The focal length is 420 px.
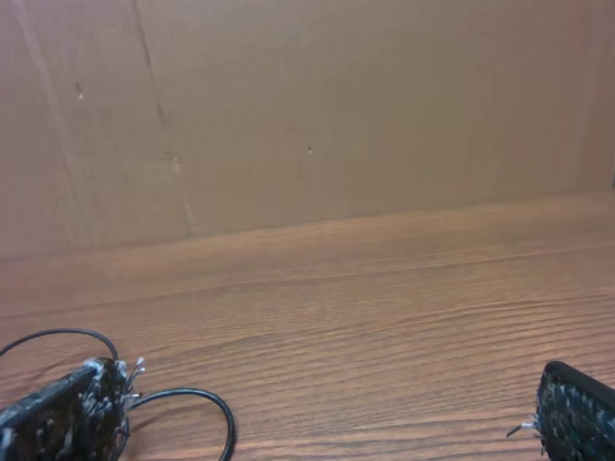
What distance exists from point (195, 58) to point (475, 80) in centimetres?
37.8

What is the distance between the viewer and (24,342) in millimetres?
452

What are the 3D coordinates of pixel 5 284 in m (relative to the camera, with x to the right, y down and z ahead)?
(-0.400, 0.072, 0.578)

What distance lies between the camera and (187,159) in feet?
1.97

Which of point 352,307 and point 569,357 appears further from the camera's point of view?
point 352,307

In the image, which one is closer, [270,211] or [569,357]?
[569,357]

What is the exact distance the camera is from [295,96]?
566mm

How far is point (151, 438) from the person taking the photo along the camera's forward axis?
1.042ft

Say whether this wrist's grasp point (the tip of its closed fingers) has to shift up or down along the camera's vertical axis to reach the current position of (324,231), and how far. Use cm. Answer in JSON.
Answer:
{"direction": "up", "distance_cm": 3.4}

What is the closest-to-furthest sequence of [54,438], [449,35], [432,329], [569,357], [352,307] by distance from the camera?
[54,438] < [569,357] < [432,329] < [352,307] < [449,35]

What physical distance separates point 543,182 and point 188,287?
1.770 feet

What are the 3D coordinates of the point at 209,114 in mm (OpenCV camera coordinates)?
(-133, -158, 576)

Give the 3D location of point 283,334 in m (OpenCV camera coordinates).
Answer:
(-0.022, 0.101, 0.406)

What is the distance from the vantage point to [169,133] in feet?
1.93

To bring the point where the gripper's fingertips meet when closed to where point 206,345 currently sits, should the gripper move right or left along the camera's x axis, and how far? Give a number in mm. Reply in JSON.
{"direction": "left", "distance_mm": 103}

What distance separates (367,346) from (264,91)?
0.36m

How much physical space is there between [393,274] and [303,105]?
10.36 inches

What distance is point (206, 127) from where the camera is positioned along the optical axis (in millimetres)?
583

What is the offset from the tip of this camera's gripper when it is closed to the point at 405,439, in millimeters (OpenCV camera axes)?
(62, 112, 190)

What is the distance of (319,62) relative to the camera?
0.55 metres

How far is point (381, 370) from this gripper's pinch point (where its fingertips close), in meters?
0.27

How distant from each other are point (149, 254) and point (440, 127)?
454 millimetres

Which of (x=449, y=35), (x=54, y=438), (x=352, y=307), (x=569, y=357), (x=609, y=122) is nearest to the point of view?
(x=54, y=438)

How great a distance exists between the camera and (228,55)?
545 mm

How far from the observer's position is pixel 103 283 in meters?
0.55

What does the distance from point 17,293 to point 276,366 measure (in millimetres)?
389

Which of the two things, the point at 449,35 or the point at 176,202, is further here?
the point at 176,202
